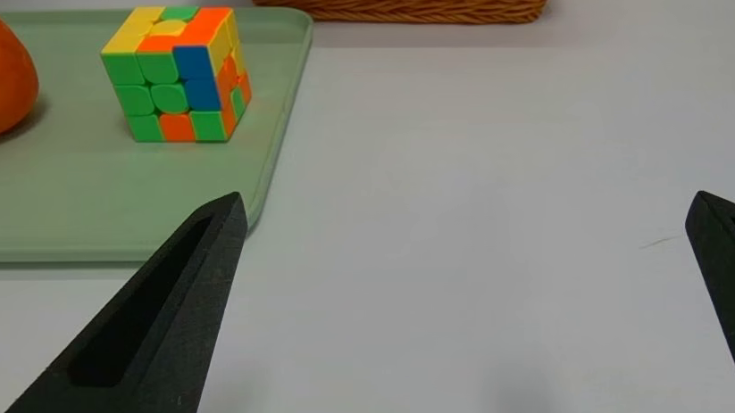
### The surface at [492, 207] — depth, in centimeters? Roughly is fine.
29 cm

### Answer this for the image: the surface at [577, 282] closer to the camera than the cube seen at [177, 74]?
yes

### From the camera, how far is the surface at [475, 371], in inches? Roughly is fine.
8 in

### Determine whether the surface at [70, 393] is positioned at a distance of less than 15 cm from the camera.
yes

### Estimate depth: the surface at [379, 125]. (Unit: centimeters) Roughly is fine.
35 cm

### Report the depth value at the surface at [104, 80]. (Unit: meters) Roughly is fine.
0.40 m

